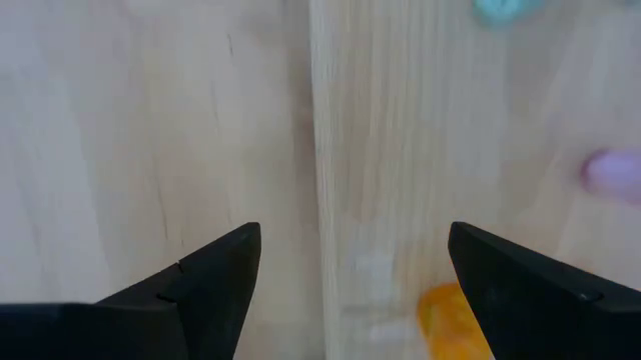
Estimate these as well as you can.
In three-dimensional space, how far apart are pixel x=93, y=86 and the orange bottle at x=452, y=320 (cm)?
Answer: I get 25.3 cm.
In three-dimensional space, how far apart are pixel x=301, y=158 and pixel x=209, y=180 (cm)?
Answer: I get 6.4 cm.
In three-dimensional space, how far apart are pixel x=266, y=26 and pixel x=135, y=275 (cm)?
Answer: I get 19.5 cm.
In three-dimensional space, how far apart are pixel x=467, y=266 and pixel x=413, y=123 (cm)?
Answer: I get 8.7 cm.
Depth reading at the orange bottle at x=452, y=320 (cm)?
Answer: About 16.2 cm from the camera.
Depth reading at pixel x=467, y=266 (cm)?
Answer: About 9.2 cm.
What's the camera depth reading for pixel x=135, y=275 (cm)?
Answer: It's 23.3 cm away.
